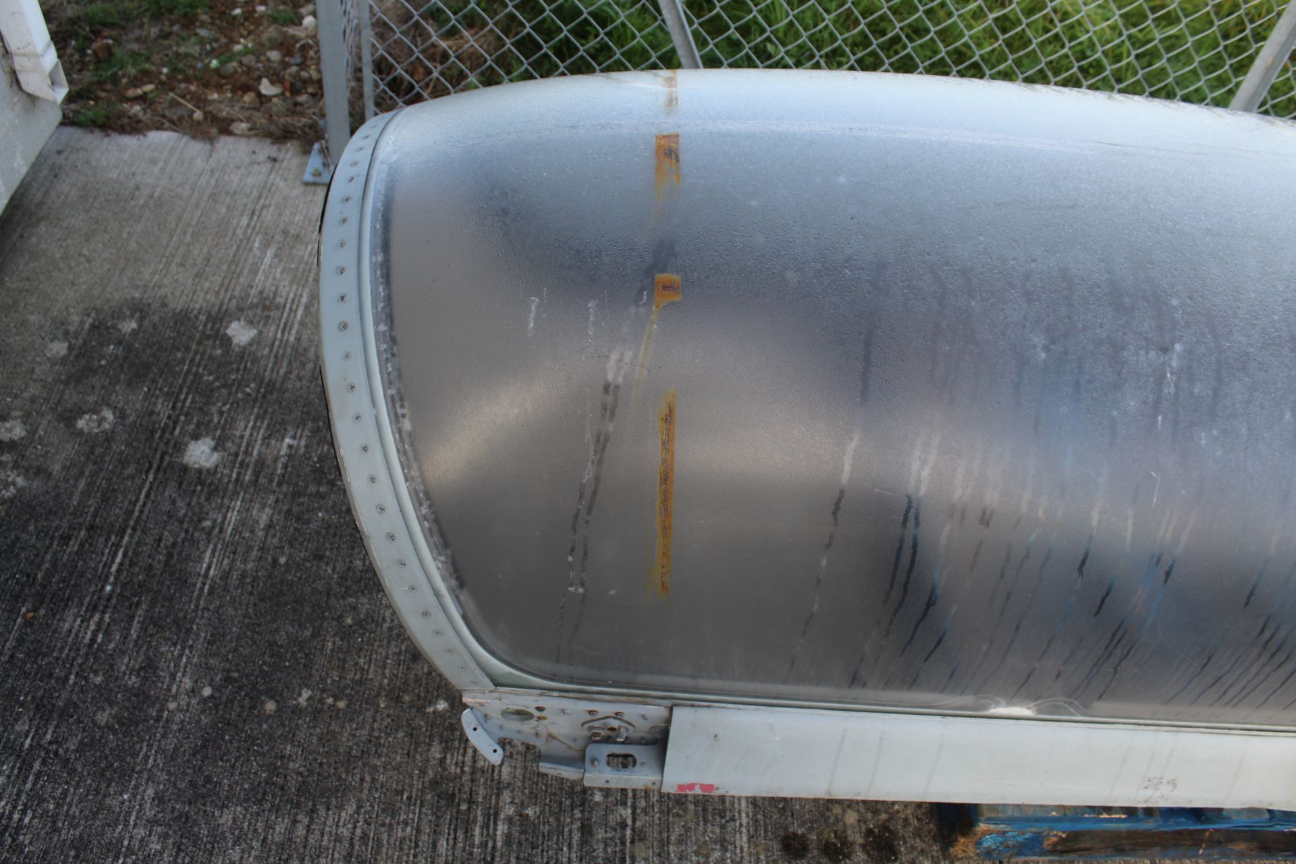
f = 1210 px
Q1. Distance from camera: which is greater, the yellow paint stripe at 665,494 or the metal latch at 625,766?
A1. the metal latch

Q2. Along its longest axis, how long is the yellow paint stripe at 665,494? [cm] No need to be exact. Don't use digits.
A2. twenty-three centimetres

